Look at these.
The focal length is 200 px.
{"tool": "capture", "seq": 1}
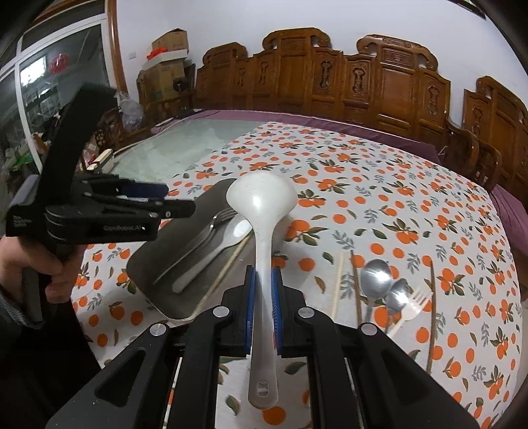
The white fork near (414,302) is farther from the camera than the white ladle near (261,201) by 0.049 meters.
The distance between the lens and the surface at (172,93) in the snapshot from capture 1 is 1.517 meters.
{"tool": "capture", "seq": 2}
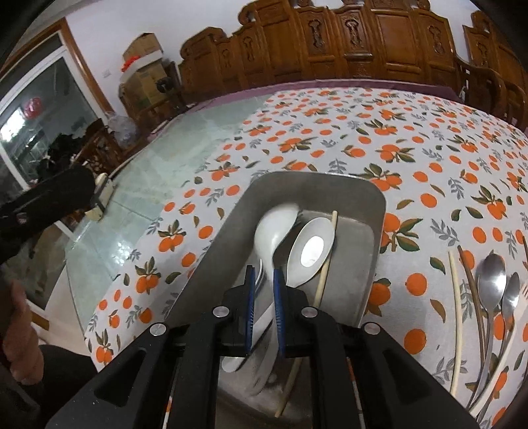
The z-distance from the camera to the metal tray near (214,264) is 0.163 meters.
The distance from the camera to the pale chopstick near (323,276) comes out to 0.161 meters.
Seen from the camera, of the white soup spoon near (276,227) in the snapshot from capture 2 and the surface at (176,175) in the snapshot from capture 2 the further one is the surface at (176,175) in the snapshot from capture 2.
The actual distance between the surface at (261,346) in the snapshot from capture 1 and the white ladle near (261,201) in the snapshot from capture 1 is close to 0.089 meters.
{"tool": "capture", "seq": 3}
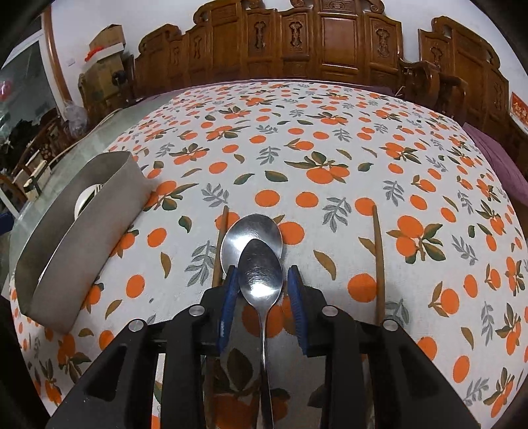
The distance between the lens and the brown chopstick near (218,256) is 0.146 meters.
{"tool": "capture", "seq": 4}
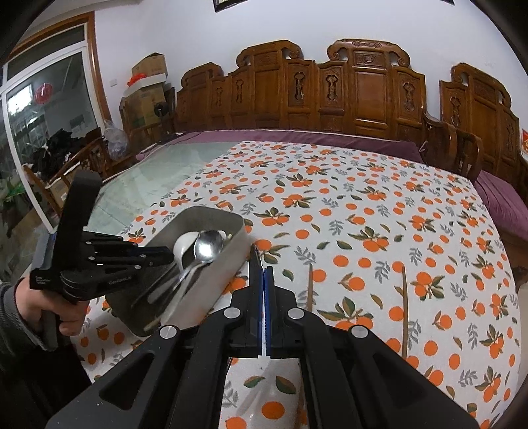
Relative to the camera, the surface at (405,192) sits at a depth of 0.363 meters.
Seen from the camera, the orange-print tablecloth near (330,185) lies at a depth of 0.416 meters.
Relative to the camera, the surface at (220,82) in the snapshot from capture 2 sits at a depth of 1.291 meters.
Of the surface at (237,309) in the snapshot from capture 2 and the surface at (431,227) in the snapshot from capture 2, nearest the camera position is the surface at (237,309) in the snapshot from capture 2.
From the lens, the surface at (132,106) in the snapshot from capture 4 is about 1.485 meters away.
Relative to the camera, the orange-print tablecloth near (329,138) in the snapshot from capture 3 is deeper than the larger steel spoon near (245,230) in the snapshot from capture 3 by 0.091 meters.
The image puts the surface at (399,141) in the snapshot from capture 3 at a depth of 0.223 meters.
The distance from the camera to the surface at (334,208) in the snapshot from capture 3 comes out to 0.161 meters.
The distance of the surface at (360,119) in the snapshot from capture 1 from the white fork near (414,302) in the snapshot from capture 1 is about 1.169 meters.
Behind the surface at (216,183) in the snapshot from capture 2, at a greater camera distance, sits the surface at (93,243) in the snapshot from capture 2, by 0.064 meters.
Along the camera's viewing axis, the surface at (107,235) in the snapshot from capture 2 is 0.371 meters out.
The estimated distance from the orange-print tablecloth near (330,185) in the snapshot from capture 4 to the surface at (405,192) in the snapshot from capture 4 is 0.178 meters.
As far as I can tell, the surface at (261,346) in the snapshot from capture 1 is 0.096 meters from the camera.
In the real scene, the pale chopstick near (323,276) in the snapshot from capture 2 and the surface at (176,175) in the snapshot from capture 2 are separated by 0.370 meters, point to point.
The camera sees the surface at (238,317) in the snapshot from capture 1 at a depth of 0.078 meters.
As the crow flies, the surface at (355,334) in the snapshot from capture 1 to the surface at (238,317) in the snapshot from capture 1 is 0.049 meters.
